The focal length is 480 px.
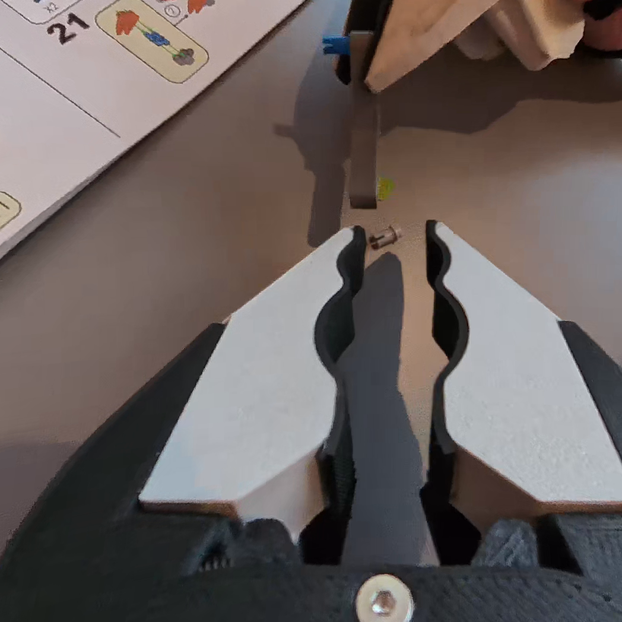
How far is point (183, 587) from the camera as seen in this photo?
0.190ft

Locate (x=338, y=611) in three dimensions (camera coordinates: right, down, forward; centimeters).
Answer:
(0.4, 3.1, 5.3)

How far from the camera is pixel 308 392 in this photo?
0.271ft

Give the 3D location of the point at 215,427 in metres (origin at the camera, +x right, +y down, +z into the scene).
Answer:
(-0.013, 0.018, 0.080)

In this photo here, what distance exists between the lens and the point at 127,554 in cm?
6.6

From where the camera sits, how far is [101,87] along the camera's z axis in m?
0.165

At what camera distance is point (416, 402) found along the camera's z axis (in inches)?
6.38

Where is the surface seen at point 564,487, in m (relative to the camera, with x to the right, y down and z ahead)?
(0.035, 0.024, 0.062)

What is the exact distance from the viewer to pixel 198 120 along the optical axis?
0.558 ft

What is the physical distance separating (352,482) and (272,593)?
102mm

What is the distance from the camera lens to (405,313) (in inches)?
6.57

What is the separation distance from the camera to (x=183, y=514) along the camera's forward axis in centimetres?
7.0

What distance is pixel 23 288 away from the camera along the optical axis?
156mm
